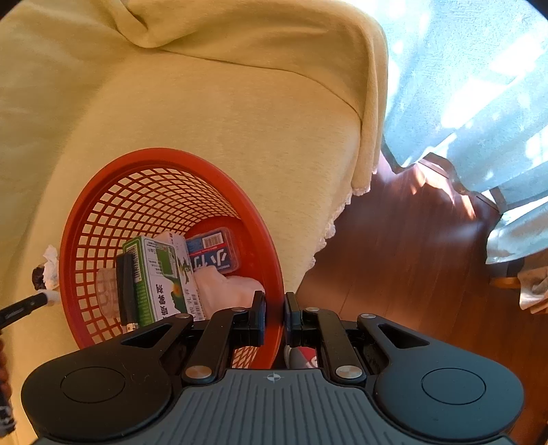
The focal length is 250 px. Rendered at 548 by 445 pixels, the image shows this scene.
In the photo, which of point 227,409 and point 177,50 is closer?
point 227,409

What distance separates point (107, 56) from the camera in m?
0.39

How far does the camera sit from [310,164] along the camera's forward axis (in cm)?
38.0

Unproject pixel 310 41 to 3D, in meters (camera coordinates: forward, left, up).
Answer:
(0.328, -0.062, 0.317)

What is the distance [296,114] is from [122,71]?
0.43 meters

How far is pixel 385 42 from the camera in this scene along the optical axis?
298mm

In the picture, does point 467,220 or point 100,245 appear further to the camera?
point 467,220

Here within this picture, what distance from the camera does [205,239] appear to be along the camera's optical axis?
12.24 inches

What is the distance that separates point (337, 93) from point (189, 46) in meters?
0.33

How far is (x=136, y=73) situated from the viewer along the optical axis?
1.417ft

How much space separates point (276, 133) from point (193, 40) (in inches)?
11.53

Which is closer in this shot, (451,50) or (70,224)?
(70,224)

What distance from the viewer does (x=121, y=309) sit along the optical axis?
20.3 cm

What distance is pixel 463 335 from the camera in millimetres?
676

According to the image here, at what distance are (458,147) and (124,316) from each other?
865 mm

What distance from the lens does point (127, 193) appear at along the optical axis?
0.621 feet

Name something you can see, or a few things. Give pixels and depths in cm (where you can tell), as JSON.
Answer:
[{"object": "white cloth", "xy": [229, 288], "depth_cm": 29.0}, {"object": "tissue", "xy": [51, 264], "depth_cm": 31.8}, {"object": "wooden floor", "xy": [394, 257], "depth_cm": 73.1}, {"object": "pale blue curtain", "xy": [462, 86], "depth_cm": 33.1}, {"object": "blue case", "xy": [214, 253], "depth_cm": 30.7}, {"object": "red mesh basket", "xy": [164, 154]}]

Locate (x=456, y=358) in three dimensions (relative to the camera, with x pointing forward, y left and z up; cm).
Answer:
(5.2, -5.2, -3.5)
